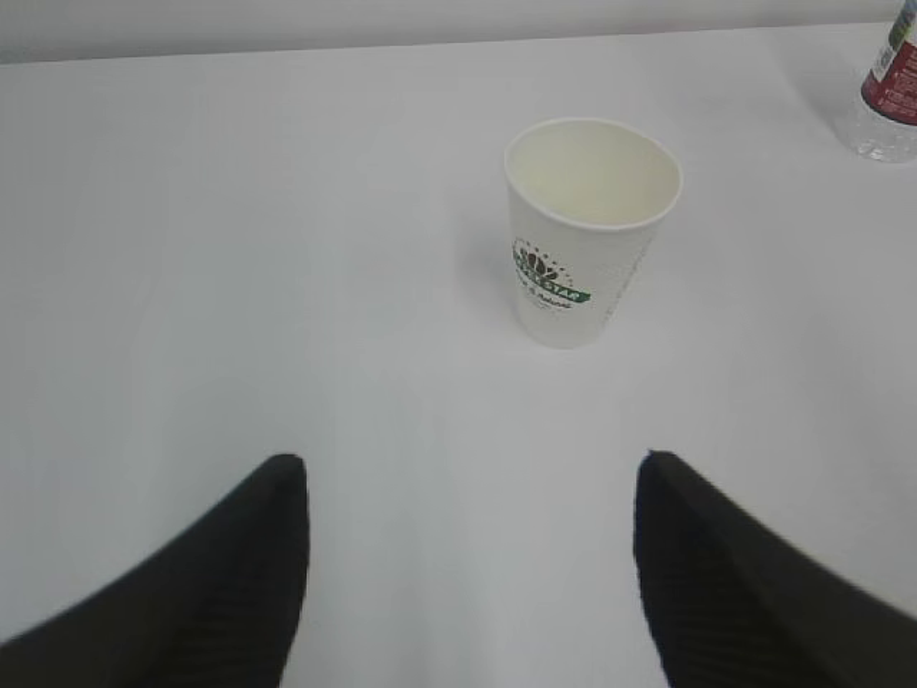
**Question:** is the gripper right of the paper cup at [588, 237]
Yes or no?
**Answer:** no

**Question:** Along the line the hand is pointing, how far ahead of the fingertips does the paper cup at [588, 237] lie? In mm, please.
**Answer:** 231

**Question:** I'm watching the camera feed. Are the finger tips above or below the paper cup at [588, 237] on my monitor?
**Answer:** below

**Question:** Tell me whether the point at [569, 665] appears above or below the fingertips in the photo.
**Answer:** below

